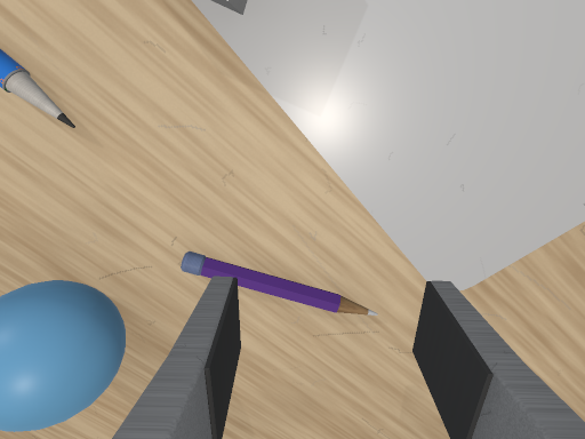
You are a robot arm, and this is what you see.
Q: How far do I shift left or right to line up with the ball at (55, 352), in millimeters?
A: 93 mm to the left
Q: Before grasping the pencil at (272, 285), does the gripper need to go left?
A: Yep
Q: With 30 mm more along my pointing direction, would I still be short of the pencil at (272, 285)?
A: Yep
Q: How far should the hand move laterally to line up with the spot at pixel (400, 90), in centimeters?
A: 2.8 cm to the right
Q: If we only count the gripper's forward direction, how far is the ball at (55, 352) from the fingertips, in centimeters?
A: Around 1.7 cm
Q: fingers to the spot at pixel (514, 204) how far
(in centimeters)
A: Around 9.6 cm
